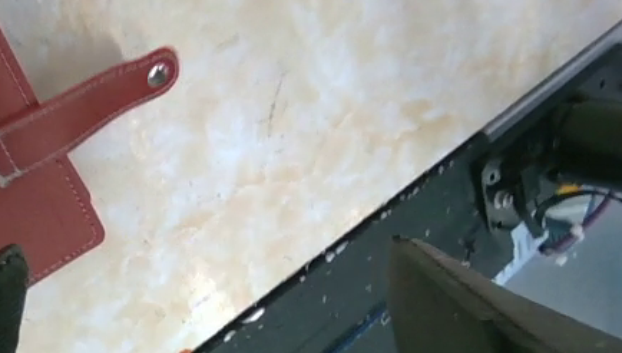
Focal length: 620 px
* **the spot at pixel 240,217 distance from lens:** 0.317 m.
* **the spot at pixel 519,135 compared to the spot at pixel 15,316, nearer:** The spot at pixel 15,316.
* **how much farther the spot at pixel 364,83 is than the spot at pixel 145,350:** 0.058 m.
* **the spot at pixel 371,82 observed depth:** 0.357 m.
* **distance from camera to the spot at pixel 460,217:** 0.441 m.
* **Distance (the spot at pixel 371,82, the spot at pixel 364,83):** 0.005 m.
